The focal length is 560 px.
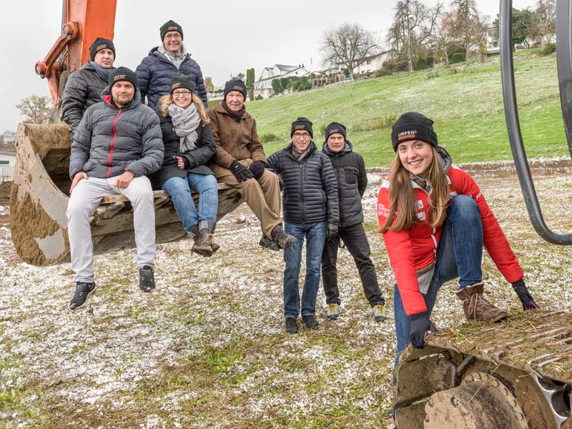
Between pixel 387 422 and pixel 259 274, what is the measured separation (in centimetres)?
418

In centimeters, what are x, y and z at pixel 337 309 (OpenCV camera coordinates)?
(53, 99, 580)

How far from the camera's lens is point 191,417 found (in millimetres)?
3902

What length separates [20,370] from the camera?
192 inches

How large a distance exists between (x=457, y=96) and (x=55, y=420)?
31.6m

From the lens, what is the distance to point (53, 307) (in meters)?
6.57

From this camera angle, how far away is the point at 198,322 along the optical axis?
5.92 m

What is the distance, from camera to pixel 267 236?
5.10 meters

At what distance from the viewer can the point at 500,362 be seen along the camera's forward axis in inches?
87.1

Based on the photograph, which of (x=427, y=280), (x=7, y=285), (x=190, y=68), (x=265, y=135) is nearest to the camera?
(x=427, y=280)

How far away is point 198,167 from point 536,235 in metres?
6.16

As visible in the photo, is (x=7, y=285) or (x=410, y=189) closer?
(x=410, y=189)

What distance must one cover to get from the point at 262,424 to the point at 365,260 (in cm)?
232

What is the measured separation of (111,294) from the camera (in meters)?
6.99

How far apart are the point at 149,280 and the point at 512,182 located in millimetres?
12353

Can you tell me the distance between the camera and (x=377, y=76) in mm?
54871

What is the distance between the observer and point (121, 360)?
502 centimetres

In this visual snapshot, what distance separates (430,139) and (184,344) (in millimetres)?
3393

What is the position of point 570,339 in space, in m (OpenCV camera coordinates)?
(1.18, 0.52, 2.30)

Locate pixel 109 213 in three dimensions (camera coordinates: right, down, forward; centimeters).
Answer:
(-135, -1, 430)

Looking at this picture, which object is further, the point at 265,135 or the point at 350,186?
the point at 265,135

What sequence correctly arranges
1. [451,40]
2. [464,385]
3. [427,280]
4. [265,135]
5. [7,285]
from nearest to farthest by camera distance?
1. [464,385]
2. [427,280]
3. [451,40]
4. [7,285]
5. [265,135]
